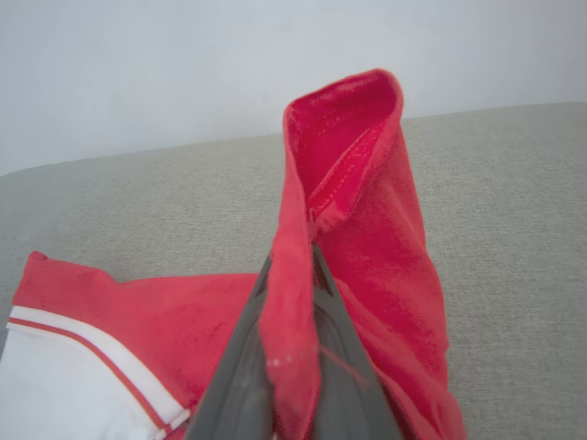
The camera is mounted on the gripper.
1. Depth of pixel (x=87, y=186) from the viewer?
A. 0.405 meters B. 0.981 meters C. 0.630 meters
A
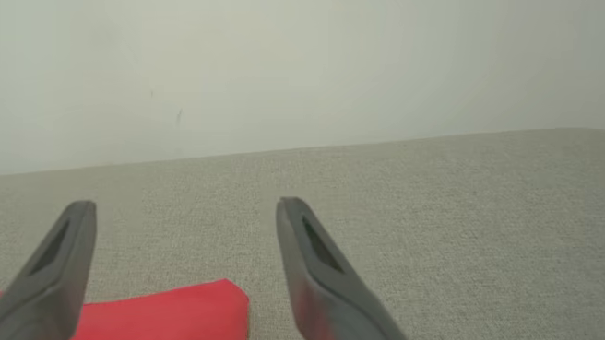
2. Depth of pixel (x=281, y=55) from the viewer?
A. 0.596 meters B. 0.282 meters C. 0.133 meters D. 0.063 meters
A
